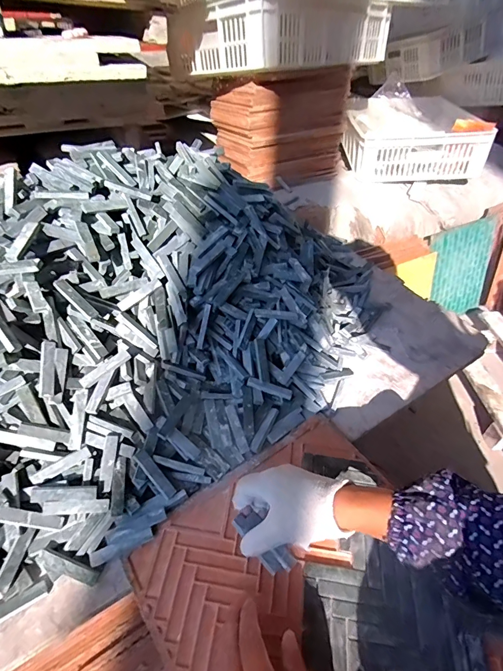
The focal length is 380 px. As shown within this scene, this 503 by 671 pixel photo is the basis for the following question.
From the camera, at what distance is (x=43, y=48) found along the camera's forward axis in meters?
0.648

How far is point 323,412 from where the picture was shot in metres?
0.522

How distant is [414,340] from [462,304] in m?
0.862

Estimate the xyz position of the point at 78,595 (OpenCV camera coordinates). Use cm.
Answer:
(-17.0, 25.6, 37.0)

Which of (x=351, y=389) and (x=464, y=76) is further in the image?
(x=464, y=76)

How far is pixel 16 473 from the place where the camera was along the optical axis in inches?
15.81

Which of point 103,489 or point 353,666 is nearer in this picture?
point 353,666

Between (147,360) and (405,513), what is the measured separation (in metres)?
0.330

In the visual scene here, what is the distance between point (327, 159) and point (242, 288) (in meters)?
0.818

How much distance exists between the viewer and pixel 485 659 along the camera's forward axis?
1.101ft

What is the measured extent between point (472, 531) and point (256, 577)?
213 mm

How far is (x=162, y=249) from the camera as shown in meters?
0.506

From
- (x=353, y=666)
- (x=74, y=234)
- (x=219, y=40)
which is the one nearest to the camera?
(x=353, y=666)

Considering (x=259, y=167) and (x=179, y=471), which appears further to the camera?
(x=259, y=167)

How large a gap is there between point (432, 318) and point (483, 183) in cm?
95.2

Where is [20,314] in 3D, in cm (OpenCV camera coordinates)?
(-25.3, -2.3, 41.2)

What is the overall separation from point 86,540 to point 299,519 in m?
0.230

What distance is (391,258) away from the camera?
104.5 centimetres

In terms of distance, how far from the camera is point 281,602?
1.208 ft

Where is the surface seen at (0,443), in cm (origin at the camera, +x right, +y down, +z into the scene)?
(-26.7, 11.5, 40.0)

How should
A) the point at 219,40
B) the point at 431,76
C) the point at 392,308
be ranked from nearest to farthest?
the point at 392,308, the point at 219,40, the point at 431,76

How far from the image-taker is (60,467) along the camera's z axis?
1.347 feet

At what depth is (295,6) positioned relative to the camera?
80.8cm
